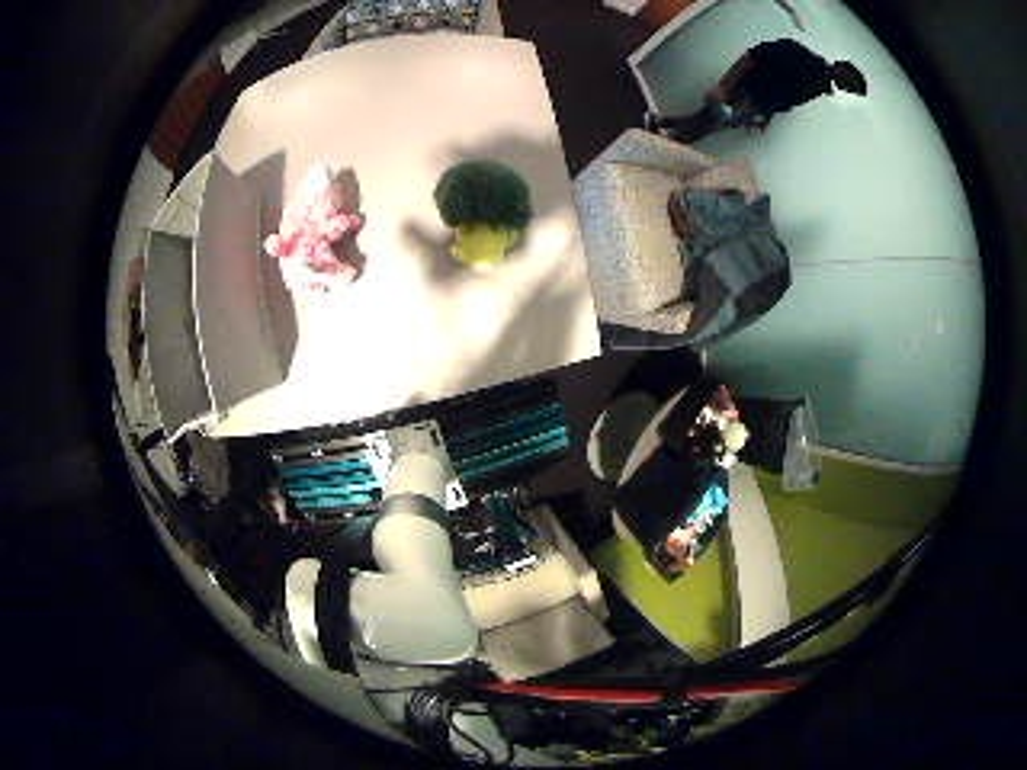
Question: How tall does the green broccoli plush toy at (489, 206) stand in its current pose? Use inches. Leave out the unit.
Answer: 3.5

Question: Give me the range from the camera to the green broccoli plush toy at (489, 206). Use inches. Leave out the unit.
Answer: 11.6

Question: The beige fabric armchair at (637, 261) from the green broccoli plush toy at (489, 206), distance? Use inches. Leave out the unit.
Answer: 29.7

